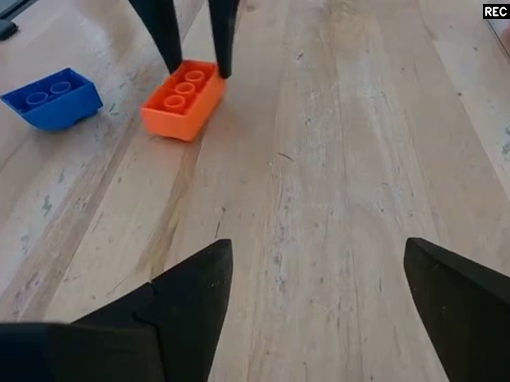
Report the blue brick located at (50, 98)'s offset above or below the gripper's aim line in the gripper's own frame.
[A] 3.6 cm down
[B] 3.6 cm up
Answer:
[B] 3.6 cm up
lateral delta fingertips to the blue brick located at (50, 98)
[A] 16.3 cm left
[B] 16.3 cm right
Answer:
[A] 16.3 cm left
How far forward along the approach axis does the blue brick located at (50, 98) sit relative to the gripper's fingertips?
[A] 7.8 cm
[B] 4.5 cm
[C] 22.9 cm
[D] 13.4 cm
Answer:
[D] 13.4 cm
